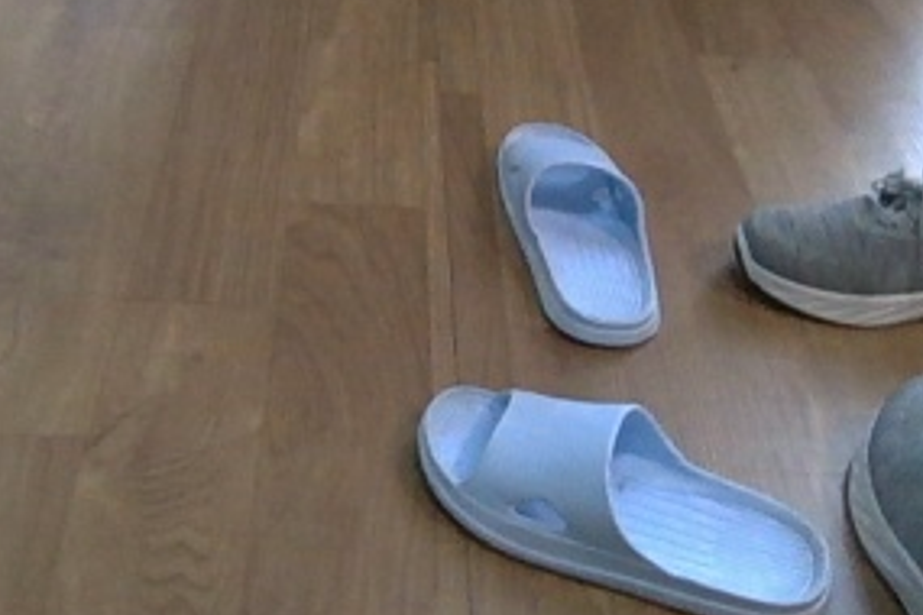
Q: What's your best estimate of how long the slipper at (578, 490) is?
A: close to 22.9 cm
